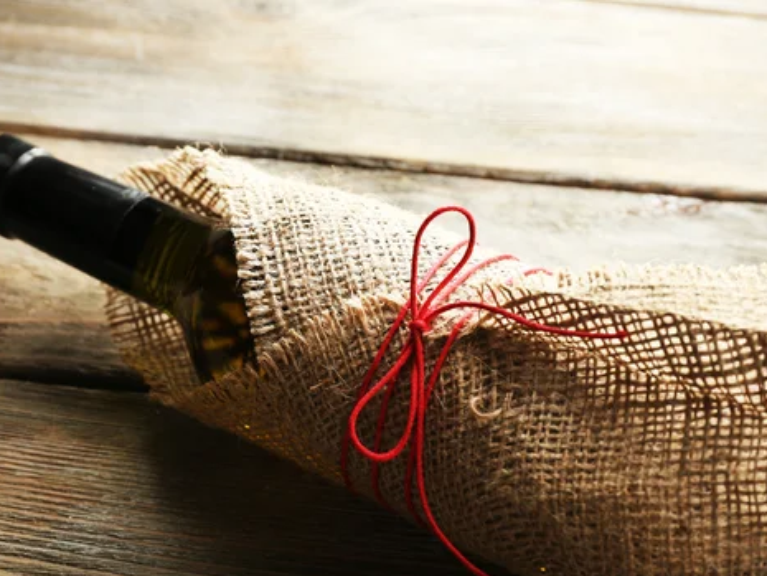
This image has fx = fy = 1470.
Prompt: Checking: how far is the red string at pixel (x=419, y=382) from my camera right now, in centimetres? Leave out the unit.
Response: 44.0

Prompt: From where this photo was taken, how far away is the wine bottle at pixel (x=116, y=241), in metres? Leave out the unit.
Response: 0.475

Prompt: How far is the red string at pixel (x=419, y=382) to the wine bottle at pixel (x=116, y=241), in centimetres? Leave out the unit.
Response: 11.3

